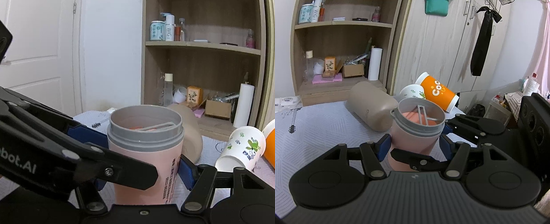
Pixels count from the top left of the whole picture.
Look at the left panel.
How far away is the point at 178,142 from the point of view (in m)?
0.11

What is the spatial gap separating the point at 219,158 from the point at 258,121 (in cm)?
38.7

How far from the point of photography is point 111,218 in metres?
0.05

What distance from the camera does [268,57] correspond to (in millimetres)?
383

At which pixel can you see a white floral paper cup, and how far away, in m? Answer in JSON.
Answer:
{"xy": [240, 149], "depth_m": 0.187}

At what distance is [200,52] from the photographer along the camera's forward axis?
0.77 metres

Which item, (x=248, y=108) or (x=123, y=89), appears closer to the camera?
(x=248, y=108)

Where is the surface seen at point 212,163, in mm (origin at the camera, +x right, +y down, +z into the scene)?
(123, 83, 244)

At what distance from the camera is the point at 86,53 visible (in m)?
1.35

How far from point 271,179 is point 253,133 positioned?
8.8 centimetres

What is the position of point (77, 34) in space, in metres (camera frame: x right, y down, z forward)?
(-0.522, -0.675, 1.270)

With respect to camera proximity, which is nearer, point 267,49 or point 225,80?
point 267,49

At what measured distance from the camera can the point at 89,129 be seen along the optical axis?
0.15 meters

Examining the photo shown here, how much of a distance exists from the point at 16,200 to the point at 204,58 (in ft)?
2.87

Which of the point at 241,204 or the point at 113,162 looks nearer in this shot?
the point at 241,204

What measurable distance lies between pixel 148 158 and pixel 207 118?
625 millimetres

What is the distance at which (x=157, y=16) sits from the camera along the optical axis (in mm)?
674

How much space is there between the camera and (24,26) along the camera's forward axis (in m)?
0.86
